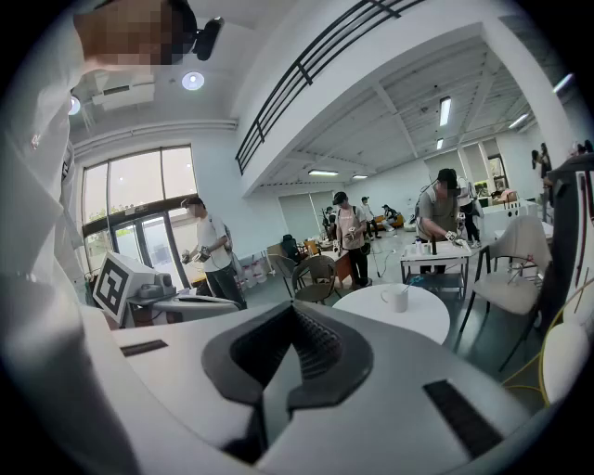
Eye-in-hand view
Operator: What's the z-distance of the spot at (225,280) from the camera (m)? Leave out the unit.
Robot: 1.56
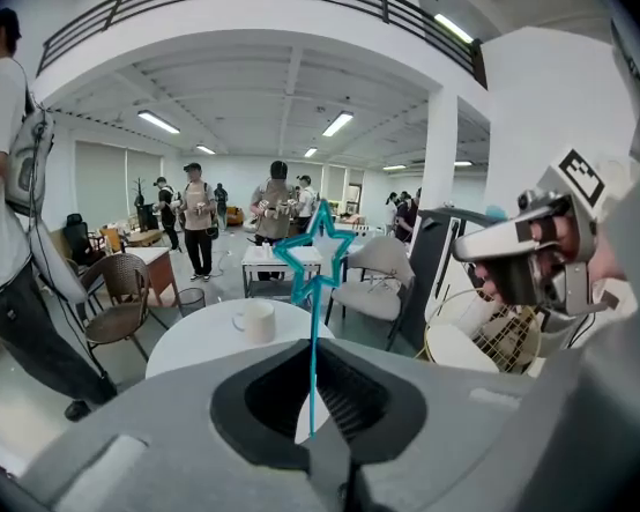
Operator: What's the z-distance of the spot at (429,193) from the camera (m)? Leave out the unit.
Robot: 1.59
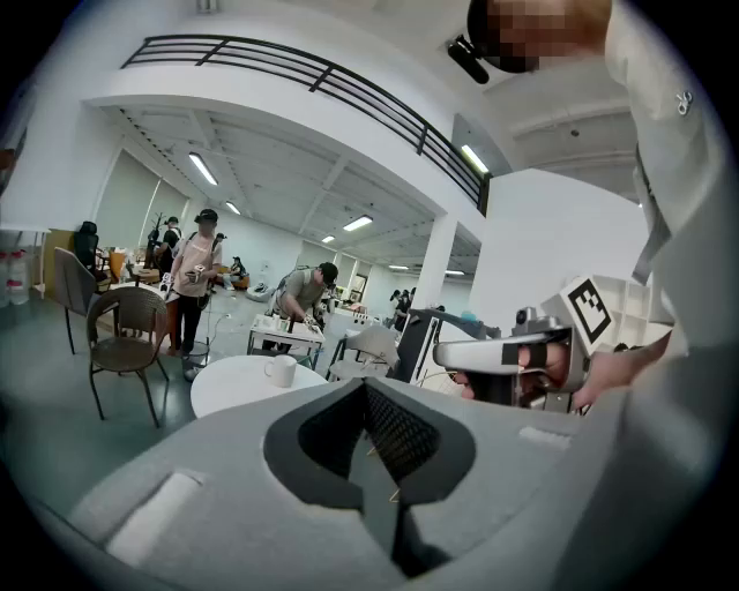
Operator: What's the z-distance of the spot at (514,232) from the camera (m)? Leave out the unit.
Robot: 2.10
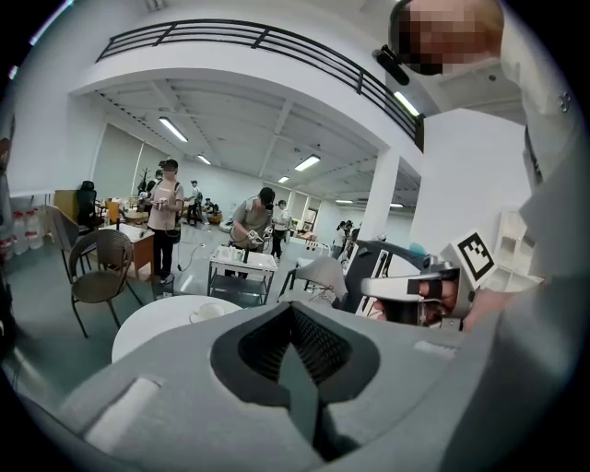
Operator: What's the z-distance of the spot at (239,115) from the camera (m)? Leave out the unit.
Robot: 1.98
